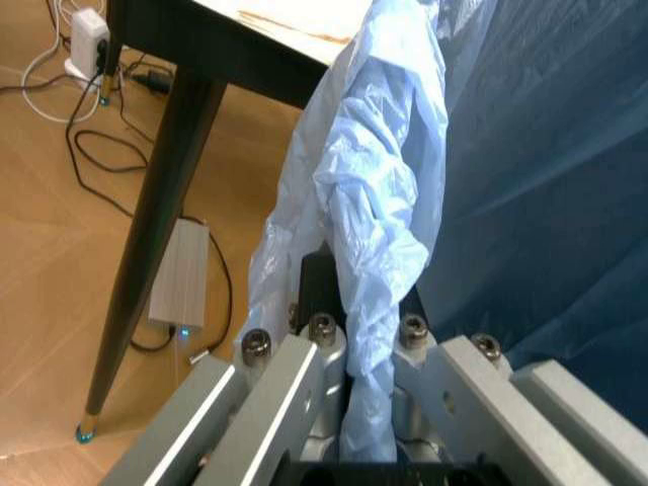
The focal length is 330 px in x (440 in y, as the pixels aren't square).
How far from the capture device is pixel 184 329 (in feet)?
2.823

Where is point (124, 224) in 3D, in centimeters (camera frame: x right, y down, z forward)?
(-54.9, -4.8, 90.2)

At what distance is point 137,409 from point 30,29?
94.8cm

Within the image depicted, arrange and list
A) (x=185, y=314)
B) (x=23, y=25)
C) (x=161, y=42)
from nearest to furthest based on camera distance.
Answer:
1. (x=161, y=42)
2. (x=185, y=314)
3. (x=23, y=25)

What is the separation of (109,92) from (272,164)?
57.8 cm

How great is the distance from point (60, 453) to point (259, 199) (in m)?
0.777

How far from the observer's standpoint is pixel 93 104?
3.305 ft

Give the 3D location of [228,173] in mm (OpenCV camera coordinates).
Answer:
(-343, -200, 1192)

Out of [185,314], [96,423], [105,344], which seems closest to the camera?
[105,344]

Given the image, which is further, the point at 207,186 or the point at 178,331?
the point at 207,186

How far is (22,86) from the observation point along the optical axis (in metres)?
0.913

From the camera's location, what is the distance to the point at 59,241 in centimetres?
79.7

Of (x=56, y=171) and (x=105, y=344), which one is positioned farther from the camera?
(x=56, y=171)

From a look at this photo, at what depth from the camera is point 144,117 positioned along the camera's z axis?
1.097 m

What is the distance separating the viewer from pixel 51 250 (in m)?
0.779

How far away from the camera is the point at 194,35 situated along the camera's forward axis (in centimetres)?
21.1

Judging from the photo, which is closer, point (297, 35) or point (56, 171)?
point (297, 35)

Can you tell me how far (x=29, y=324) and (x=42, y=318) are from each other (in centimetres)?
2.1

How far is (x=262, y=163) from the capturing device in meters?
1.319

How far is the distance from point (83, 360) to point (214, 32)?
2.460 ft

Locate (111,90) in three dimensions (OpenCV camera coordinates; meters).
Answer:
(-0.687, -0.382, 1.060)

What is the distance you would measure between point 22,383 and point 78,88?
0.687 meters

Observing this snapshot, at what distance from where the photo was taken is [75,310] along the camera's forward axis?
75.6 cm
